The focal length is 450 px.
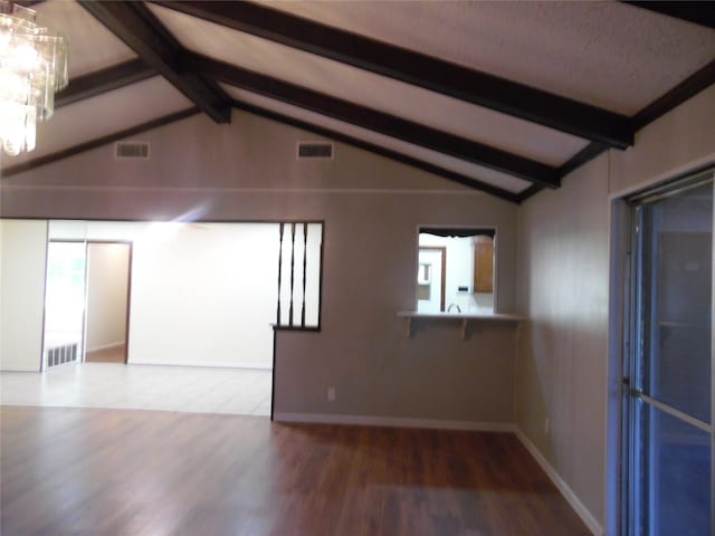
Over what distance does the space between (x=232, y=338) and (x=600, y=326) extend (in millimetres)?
6170

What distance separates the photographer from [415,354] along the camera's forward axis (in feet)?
15.1

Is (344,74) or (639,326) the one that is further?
(344,74)

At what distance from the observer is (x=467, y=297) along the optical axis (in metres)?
6.45

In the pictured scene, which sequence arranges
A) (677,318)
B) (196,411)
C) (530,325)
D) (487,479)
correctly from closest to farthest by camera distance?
(677,318)
(487,479)
(530,325)
(196,411)

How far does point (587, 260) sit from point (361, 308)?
7.64 feet

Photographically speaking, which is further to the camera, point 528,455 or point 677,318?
point 528,455

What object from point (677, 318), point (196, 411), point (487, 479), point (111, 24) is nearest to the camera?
point (677, 318)

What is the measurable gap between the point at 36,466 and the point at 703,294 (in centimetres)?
442

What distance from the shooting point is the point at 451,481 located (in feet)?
11.0

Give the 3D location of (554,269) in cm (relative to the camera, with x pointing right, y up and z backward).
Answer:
(155, -1, -354)

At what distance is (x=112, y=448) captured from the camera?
3820 millimetres

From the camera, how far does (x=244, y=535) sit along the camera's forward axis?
2.58 metres

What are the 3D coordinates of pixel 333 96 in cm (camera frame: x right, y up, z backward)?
(-19, 138, -363)

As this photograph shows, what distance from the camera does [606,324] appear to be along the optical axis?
104 inches

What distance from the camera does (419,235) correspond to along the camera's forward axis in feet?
15.4

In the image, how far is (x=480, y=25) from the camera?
1.98 m

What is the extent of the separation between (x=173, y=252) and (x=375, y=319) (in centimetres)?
473

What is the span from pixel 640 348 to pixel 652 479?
70 centimetres

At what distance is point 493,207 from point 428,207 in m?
0.66

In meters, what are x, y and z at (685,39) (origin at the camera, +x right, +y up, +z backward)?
(1.18, 0.82, -1.62)

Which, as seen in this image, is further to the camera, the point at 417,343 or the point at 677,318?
the point at 417,343

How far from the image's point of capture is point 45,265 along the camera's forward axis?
22.4ft
